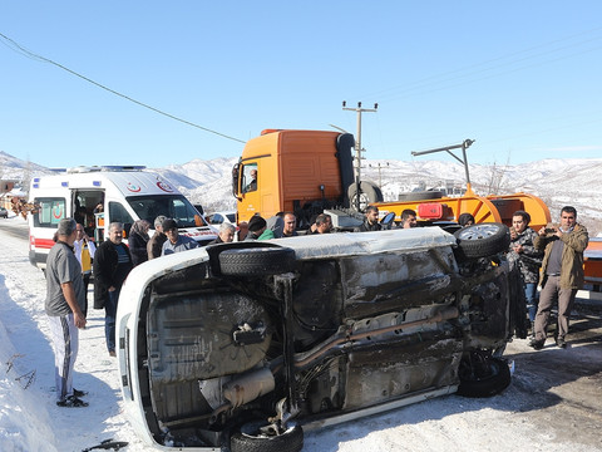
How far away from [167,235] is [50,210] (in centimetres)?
629

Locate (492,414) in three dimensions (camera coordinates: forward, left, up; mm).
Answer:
(4743, -1745, -1723)

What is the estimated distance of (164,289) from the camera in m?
3.89

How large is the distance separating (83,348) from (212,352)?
420cm

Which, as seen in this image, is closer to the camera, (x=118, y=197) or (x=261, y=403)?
(x=261, y=403)

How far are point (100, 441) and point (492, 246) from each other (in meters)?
3.90

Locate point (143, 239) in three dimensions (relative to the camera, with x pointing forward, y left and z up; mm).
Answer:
(7898, 2394, -200)

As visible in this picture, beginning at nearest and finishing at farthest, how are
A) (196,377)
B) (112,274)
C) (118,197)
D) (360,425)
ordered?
(196,377)
(360,425)
(112,274)
(118,197)

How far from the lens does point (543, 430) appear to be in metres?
4.43

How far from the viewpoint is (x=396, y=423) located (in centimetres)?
457

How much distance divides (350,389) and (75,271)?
2999 millimetres

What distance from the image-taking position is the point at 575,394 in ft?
17.2

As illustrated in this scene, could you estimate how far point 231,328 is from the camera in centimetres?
397

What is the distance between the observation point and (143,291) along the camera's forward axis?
3769 mm

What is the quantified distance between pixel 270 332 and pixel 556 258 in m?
4.67

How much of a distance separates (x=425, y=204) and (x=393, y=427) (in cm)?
557

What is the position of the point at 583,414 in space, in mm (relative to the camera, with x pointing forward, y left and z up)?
(4735, -2577, -1720)

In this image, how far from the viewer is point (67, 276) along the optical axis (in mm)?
5183

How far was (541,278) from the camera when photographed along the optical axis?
7243mm

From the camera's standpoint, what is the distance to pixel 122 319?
393 cm

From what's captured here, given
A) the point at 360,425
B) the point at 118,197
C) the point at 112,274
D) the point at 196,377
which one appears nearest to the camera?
the point at 196,377

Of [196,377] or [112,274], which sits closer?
[196,377]
